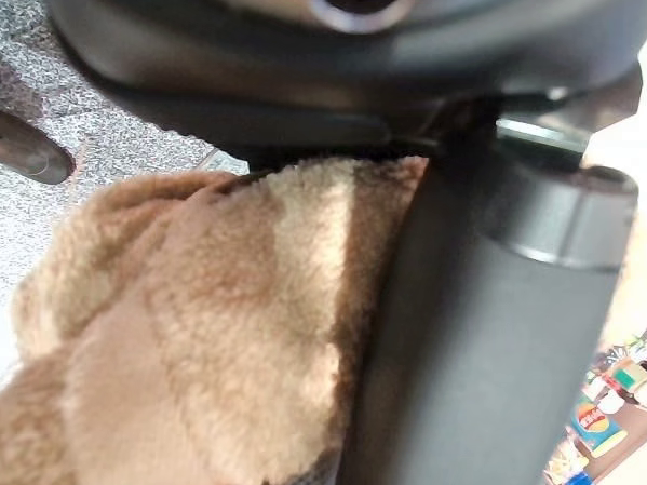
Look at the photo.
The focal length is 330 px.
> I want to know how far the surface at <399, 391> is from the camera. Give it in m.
around 0.063m
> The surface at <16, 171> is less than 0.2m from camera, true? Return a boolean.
false
